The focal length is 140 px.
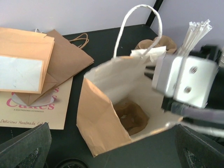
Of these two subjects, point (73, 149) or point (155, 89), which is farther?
point (73, 149)

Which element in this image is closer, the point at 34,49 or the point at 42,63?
the point at 42,63

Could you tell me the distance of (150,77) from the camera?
0.23 metres

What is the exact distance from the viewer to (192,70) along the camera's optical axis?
0.13 m

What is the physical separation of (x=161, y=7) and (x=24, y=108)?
908mm

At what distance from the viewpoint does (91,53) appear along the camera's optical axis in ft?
2.08

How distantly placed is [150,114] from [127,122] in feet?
0.27

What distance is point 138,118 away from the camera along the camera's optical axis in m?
0.46

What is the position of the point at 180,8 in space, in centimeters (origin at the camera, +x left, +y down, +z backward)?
(-38.0, -42.8, -76.0)

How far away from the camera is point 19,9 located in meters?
0.51

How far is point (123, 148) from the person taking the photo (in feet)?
1.40

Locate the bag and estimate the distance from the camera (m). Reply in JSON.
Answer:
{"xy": [101, 105], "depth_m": 0.216}

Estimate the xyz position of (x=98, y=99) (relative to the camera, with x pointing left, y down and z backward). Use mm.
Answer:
(21, 23, -214)

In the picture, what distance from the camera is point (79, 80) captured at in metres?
0.54

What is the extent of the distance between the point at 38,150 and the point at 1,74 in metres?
0.42

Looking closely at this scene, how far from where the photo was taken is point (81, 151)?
39.5 cm

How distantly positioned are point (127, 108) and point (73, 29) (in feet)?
1.60

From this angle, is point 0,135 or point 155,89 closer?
point 155,89
